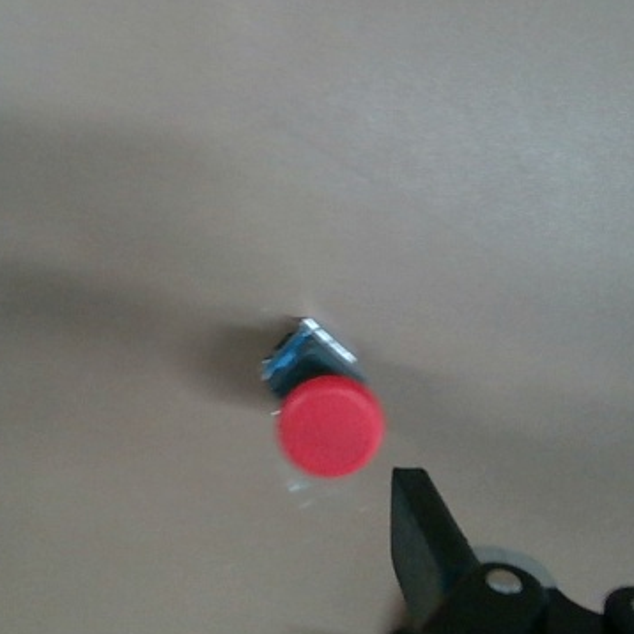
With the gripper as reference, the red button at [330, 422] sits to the right.
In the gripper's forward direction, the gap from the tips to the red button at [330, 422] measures 8.3 centimeters.
